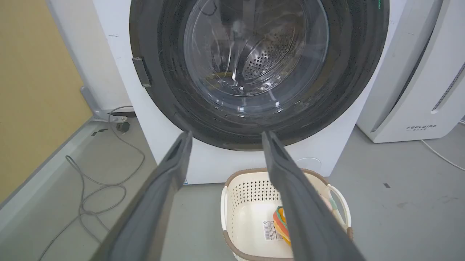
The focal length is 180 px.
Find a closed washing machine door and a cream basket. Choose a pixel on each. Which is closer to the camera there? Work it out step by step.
Closed washing machine door: at (163, 90), depth ≈ 39.4 cm
Cream basket: at (246, 171), depth ≈ 53.8 cm
Depths: 39.4 < 53.8
Closer to the camera: closed washing machine door
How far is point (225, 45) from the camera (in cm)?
41.1
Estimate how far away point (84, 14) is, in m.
0.748
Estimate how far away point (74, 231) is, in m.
0.569
